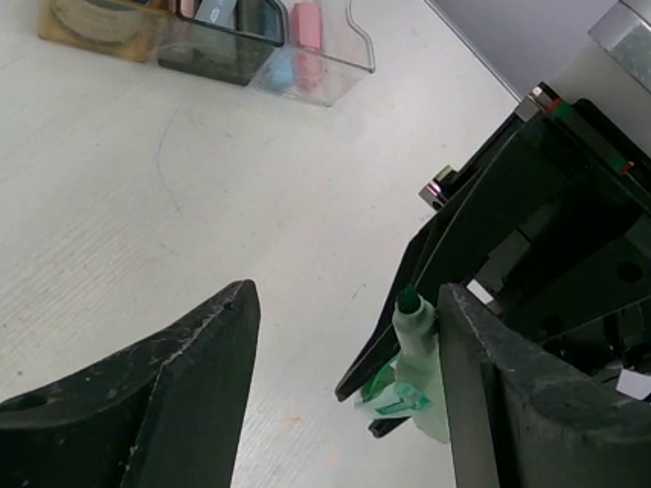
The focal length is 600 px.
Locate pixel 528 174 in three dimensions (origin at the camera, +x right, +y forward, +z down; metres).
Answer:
(0.060, 0.173, -0.021)

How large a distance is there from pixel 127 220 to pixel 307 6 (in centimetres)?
26.5

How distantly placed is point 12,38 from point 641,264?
16.30 inches

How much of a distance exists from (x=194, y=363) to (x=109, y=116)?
0.369 metres

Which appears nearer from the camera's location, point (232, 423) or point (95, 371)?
point (95, 371)

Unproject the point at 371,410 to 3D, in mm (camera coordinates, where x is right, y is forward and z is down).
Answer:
(17, 214, 59)

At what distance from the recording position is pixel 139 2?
40.6 cm

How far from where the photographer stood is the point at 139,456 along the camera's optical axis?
0.078 meters

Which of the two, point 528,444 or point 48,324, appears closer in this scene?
point 528,444

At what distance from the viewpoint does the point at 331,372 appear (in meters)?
0.444

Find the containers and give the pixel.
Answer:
[331,48]

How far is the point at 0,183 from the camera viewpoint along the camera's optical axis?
377mm

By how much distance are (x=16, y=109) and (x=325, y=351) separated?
0.871ft

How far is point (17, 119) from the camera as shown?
395 millimetres

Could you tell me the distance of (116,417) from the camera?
71 mm

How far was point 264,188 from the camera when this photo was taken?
470mm

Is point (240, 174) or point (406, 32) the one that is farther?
point (406, 32)

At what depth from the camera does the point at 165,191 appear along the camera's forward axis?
0.429 m
